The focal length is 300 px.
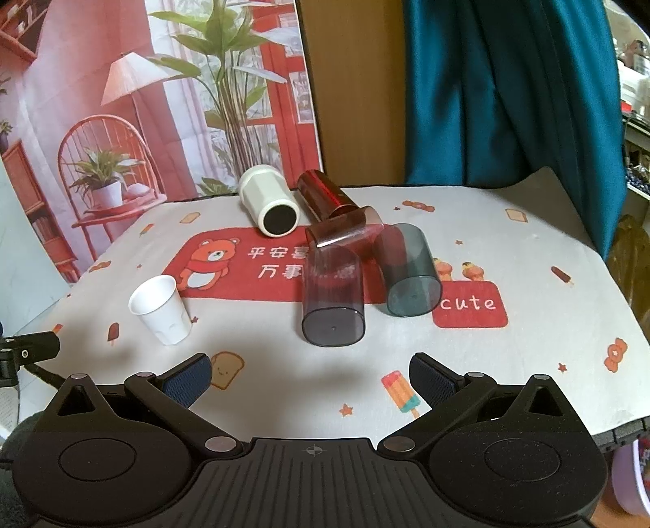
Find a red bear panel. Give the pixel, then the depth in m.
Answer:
[211, 264], 0.457 m

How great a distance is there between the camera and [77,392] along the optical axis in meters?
0.066

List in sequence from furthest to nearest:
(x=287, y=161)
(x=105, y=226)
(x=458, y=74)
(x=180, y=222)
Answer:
1. (x=105, y=226)
2. (x=287, y=161)
3. (x=180, y=222)
4. (x=458, y=74)

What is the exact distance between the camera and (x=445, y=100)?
42.8 cm

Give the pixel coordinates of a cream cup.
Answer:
(269, 205)

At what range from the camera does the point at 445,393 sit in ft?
0.312

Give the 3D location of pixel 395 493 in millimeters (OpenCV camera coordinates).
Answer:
(14, 37, 42)

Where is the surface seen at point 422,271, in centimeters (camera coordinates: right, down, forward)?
(10.8, -1.2, 29.2)

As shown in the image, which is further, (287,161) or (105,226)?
(105,226)

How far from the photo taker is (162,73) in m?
0.589

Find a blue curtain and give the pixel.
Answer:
(508, 89)

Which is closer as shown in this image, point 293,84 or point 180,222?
point 180,222

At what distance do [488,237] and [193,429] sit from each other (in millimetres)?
474

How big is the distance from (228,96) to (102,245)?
2.408ft

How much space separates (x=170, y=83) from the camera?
61.4cm

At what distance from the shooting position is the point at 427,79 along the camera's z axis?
41.2 centimetres

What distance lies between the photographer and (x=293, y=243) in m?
0.467

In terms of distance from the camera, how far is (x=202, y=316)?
371 millimetres

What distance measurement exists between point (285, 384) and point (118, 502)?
26.1 centimetres

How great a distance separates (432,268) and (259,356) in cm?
20.6
